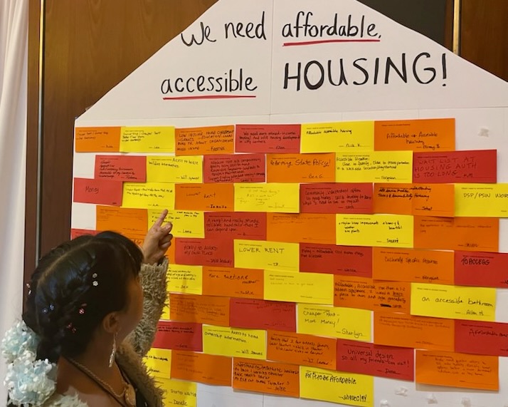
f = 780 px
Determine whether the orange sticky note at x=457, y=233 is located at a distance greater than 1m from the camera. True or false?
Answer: true
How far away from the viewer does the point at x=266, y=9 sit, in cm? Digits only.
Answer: 195.0
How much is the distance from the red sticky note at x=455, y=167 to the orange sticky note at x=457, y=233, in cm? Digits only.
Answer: 15.4
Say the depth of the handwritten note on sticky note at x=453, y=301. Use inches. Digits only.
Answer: 71.5
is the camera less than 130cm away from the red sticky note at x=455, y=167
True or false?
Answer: false
